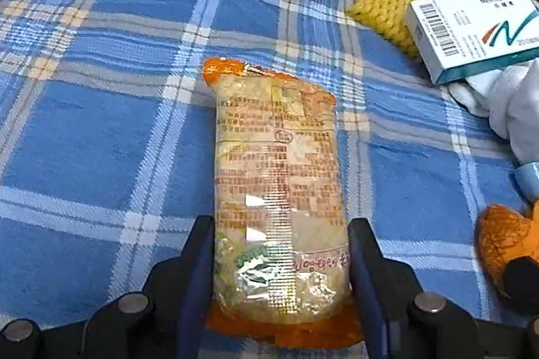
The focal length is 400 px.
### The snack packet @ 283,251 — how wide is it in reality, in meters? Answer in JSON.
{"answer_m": 0.038}

